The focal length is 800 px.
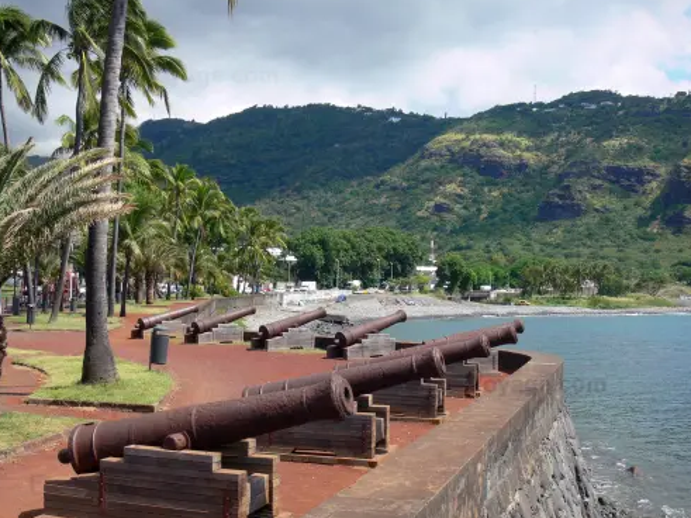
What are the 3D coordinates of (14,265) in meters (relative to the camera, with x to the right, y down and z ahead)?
(-4.63, 0.09, 11.23)

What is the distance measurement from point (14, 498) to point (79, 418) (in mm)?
4249

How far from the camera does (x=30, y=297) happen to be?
105 feet

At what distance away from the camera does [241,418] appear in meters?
6.33

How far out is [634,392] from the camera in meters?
35.0

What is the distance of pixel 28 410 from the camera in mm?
12906

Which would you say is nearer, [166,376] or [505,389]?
[505,389]

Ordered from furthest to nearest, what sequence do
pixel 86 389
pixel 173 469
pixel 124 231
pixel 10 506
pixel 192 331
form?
pixel 124 231
pixel 192 331
pixel 86 389
pixel 10 506
pixel 173 469

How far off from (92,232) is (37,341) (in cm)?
1034

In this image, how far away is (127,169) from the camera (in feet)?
103

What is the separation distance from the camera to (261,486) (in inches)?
248

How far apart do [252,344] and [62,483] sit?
54.9 feet

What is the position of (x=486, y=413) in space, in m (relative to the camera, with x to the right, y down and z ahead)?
(1.78, 1.94, 10.07)

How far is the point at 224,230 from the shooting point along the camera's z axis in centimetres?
7277

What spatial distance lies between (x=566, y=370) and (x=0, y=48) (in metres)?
31.9

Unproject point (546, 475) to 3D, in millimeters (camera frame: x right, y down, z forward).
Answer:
(2972, 3191, 11775)

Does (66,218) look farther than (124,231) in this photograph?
No

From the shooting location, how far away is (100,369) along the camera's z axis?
14.6 m

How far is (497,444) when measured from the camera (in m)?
8.85

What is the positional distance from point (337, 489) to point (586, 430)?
19858 millimetres

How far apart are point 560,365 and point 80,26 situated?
1603 centimetres

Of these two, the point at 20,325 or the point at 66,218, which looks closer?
the point at 66,218

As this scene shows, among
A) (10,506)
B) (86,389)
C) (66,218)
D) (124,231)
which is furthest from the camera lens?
(124,231)
